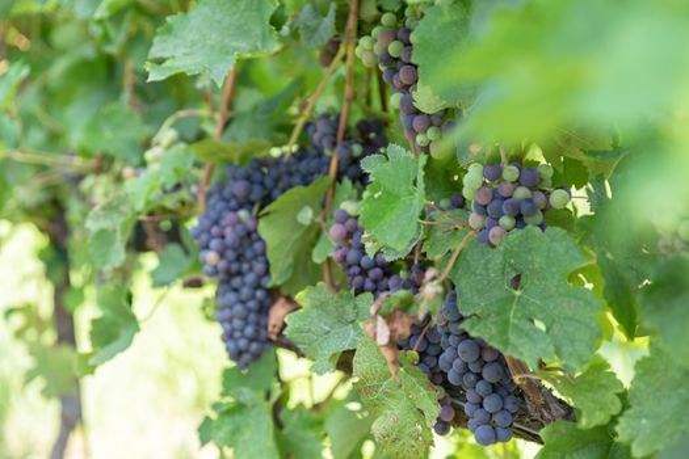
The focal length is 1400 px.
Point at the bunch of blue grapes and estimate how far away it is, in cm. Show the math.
Position in the image: (246, 245)
Edge pixels: (230, 356), (264, 159)
Size in pixels = sqrt((264 - 230)**2 + (356 - 159)**2) = 200 px
Actual size ~ 18.0 cm
Distance = focal length * actual size / size in pixels = 1400 * 18.0 / 200 = 126.0 cm
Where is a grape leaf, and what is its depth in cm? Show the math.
Position in the image: (533, 300)
Edge pixels: (466, 247), (593, 350)
Size in pixels = sqrt((593 - 466)**2 + (350 - 247)**2) = 164 px
Actual size ~ 10.9 cm
Distance = focal length * actual size / size in pixels = 1400 * 10.9 / 164 = 93.0 cm
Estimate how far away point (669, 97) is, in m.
0.656
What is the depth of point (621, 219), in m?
0.947
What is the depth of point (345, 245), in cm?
111.7
